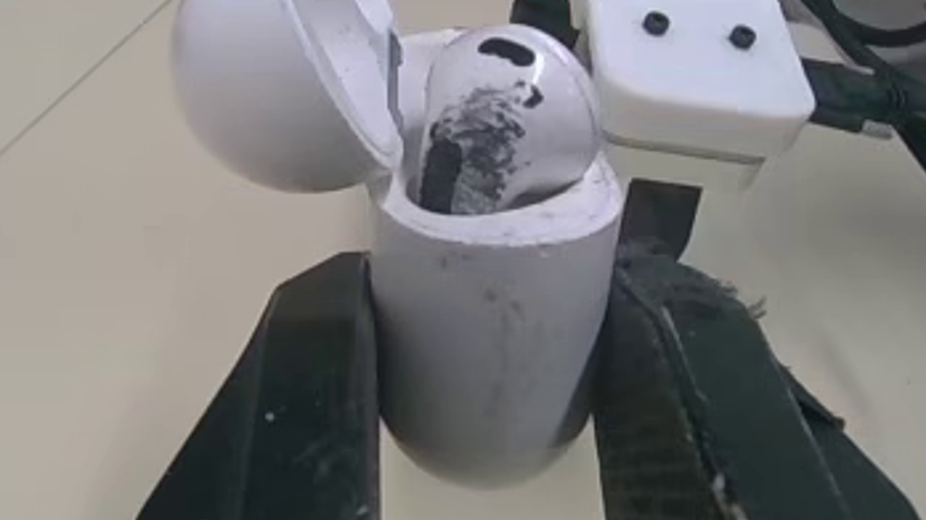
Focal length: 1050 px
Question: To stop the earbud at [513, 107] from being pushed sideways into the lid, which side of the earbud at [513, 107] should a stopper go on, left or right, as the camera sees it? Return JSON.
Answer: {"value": "left"}

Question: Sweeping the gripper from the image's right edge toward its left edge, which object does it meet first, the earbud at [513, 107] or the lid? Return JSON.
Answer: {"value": "the earbud"}

